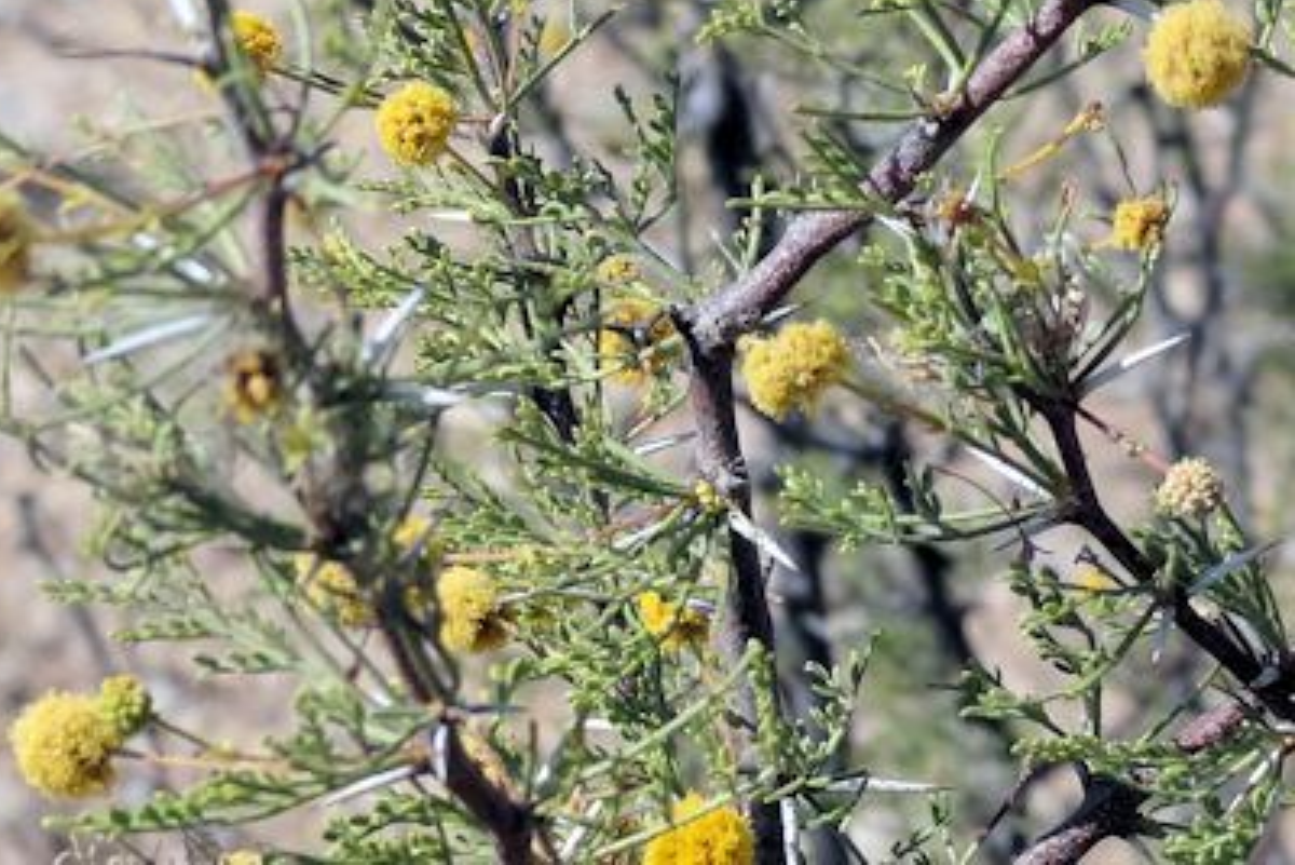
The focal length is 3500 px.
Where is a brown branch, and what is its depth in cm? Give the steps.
Pixel: (739, 571)
Opposite edges: (687, 338), (772, 856)
Size in the image = √((772 - 687)² + (856 - 338)²) = 525 px
Real size ≈ 5.1 cm
Distance from the camera = focal length · real size / size in the image = 3500 · 5.1 / 525 = 34.0 cm
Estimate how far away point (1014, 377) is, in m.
0.32
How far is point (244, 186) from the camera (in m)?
0.27
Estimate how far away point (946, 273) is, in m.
0.32
